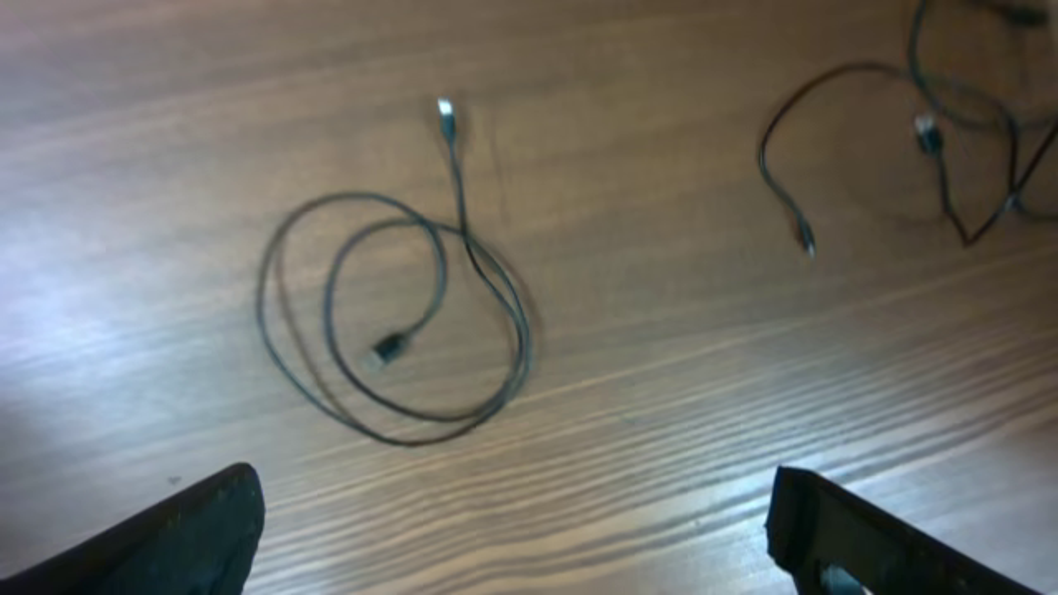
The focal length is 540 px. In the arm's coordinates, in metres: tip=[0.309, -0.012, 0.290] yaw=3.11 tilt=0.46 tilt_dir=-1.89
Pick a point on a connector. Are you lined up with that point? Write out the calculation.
Connector: pixel (447, 109)
Going straight down, the gripper lands at: (467, 347)
Offset right in the image ≈ -0.017 m
Offset up in the image ≈ 0.175 m
Image right, in the arm's axes = (cos(yaw), sin(yaw)) = (cos(3.11), sin(3.11)) = (-1.000, 0.032)
Image up, in the arm's axes = (-sin(yaw), cos(yaw)) = (-0.032, -1.000)
Move = offset right × image right + offset up × image up = -0.017 × (-1.000, 0.032) + 0.175 × (-0.032, -1.000) = (0.011, -0.176) m
Target = tip + move = (0.309, -0.012) + (0.011, -0.176) = (0.320, -0.188) m
Length of the move = √(0.011² + (-0.176)²) = 0.176 m
Lined up (within 0.02 m)? 0.176 ≥ 0.02, so no
